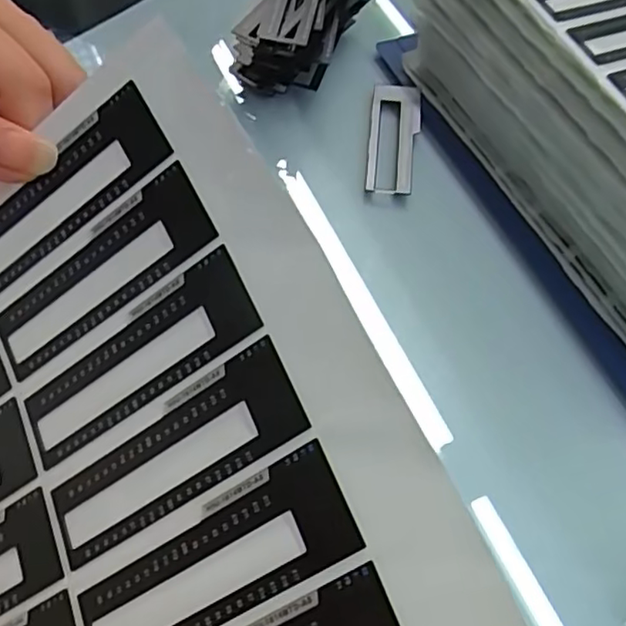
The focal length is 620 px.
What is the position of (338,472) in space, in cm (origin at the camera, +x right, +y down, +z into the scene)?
(0.6, 4.0, 15.5)

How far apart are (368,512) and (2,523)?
4.88 inches

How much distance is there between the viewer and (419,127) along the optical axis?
14.43 inches

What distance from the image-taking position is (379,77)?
0.389 meters

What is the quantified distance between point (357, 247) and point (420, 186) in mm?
48

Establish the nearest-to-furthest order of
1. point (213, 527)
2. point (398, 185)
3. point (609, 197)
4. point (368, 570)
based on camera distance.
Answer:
point (368, 570) → point (213, 527) → point (609, 197) → point (398, 185)

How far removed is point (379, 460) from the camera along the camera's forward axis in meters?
0.151

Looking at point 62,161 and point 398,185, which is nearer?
point 62,161

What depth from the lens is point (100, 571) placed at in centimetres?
17.8

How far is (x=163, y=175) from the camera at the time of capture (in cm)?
19.3

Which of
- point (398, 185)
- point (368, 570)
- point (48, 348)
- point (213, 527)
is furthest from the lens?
point (398, 185)

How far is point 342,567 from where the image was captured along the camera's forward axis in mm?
148

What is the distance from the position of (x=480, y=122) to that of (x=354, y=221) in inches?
3.66

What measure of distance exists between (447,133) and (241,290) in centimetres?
22.8

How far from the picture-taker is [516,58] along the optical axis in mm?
312

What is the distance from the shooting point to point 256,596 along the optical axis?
15.6 cm

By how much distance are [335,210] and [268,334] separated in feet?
0.629

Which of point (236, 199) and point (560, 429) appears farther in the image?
point (560, 429)

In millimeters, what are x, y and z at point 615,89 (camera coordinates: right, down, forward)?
(134, -99, 272)

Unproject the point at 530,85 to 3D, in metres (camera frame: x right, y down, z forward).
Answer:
(0.110, -0.115, 0.311)

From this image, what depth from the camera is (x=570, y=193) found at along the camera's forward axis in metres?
0.312

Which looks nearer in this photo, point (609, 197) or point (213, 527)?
point (213, 527)
